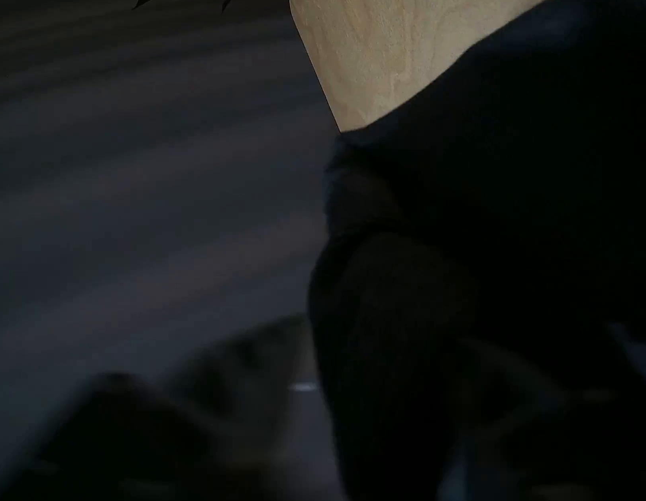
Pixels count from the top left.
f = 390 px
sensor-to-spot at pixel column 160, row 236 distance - 70.8 cm
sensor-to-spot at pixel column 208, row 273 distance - 72.9 cm
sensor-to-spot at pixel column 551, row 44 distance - 10.3 cm
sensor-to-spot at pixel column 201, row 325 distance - 71.4 cm
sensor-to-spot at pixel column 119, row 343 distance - 66.7 cm
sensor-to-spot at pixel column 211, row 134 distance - 75.9 cm
